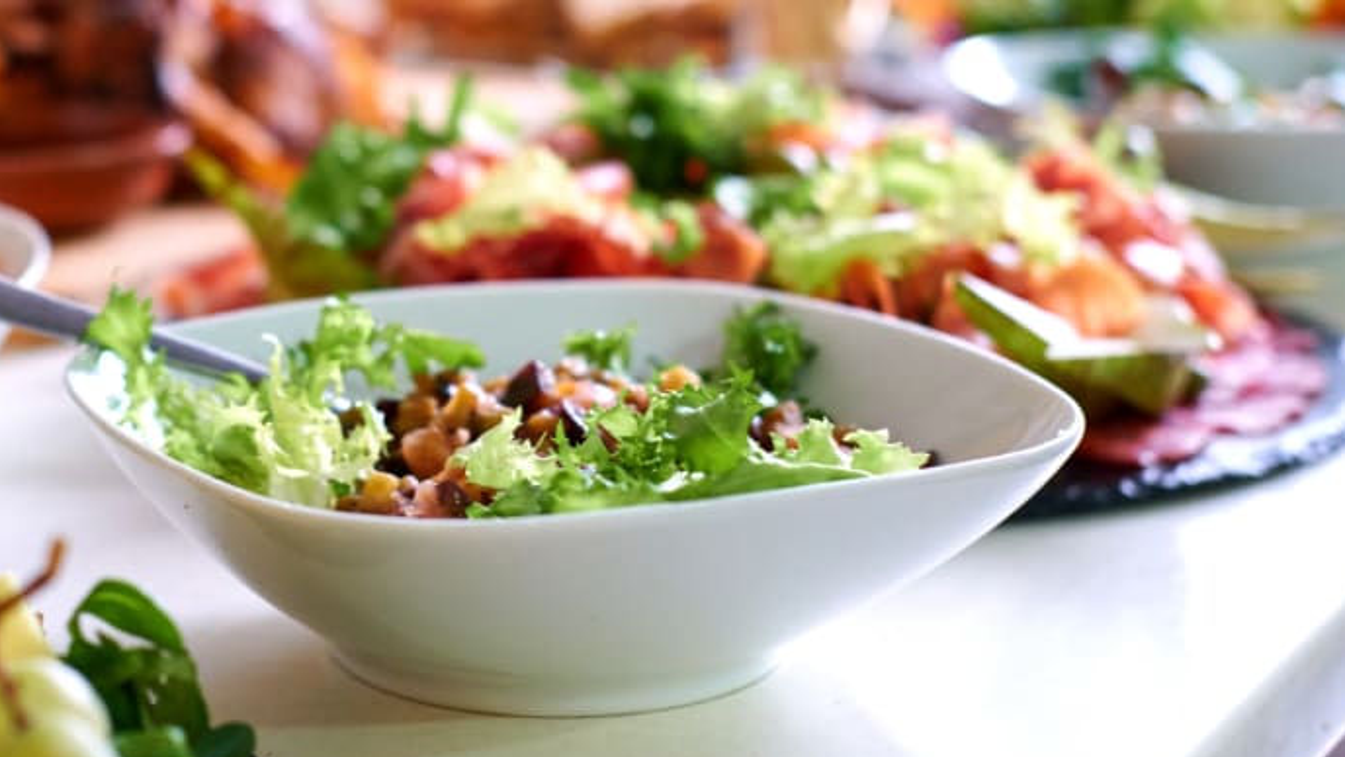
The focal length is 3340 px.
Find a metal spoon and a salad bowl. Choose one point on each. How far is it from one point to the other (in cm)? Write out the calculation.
Metal spoon: pixel (8, 298), depth ≈ 82.3 cm
Salad bowl: pixel (620, 562), depth ≈ 67.5 cm
Difference across the image ≈ 15.4 cm
Depth difference = 82.3 - 67.5 = 14.8 cm
Straight-line distance = sqrt(difference across the image^2 + depth difference^2) = sqrt(15.4^2 + 14.8^2) = 21.4 cm
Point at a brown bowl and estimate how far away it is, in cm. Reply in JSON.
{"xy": [67, 175], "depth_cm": 126.8}
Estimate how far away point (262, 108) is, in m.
1.39
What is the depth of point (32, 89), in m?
1.29
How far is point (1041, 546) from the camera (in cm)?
86.6
